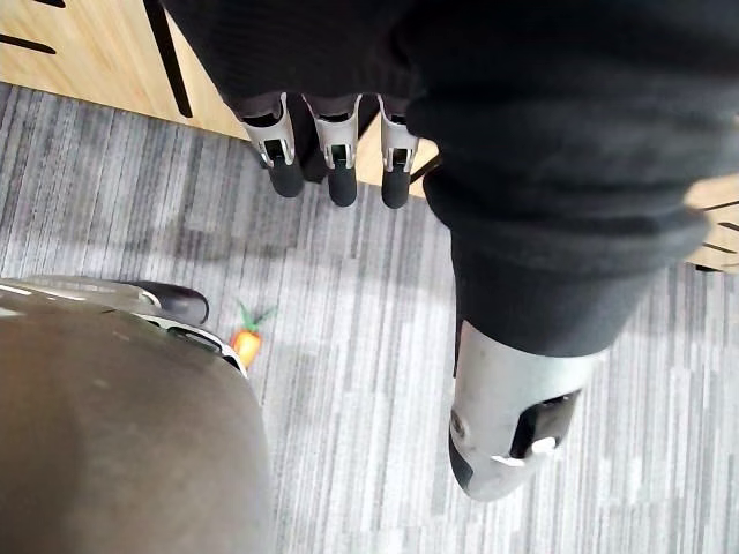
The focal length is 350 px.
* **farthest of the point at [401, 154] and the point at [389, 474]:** The point at [389, 474]
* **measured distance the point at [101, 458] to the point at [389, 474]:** 0.672 meters
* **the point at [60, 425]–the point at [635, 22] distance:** 0.186 meters
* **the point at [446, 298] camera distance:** 0.756 meters
